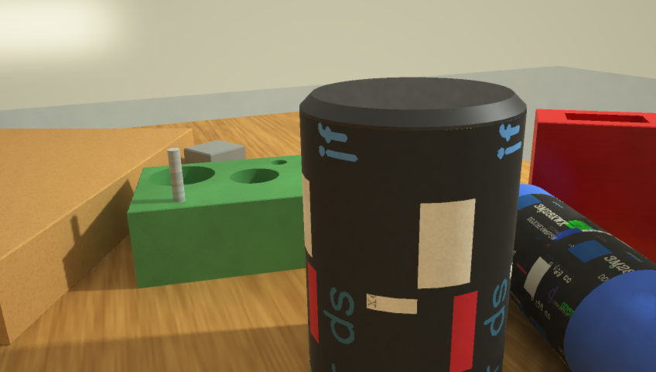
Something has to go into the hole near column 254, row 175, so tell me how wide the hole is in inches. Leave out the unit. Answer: 1
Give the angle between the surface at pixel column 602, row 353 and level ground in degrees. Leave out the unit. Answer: 77
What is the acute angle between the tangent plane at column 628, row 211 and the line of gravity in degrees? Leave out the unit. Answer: 0
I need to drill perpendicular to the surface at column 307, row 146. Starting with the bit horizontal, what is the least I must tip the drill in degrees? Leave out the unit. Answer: 0
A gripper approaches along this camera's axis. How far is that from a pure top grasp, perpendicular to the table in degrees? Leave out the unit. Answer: 71
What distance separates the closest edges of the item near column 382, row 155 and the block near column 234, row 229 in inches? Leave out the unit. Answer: 2
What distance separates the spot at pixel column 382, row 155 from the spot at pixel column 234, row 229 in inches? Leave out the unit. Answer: 6
